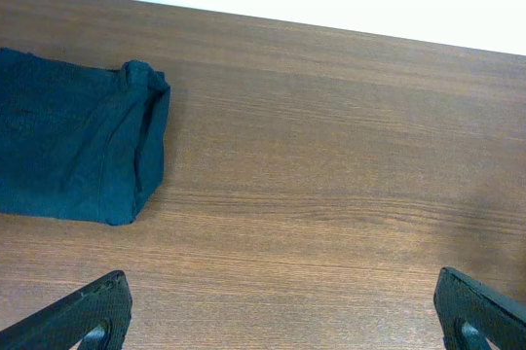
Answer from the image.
fingertips → the navy cloth at pixel column 68, row 118 (inches):
17
